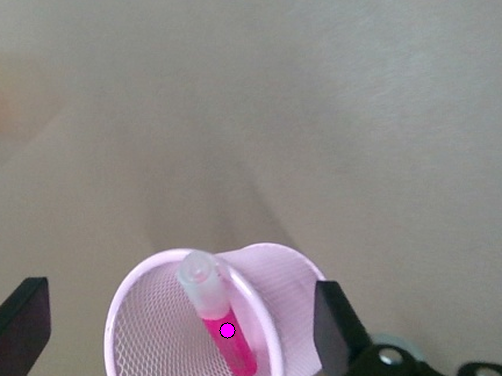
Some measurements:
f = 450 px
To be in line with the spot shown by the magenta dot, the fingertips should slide 1.8 centimetres to the right.
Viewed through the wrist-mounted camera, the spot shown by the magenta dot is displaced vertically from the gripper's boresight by 3.2 centimetres down.
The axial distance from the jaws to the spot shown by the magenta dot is 4.4 centimetres.
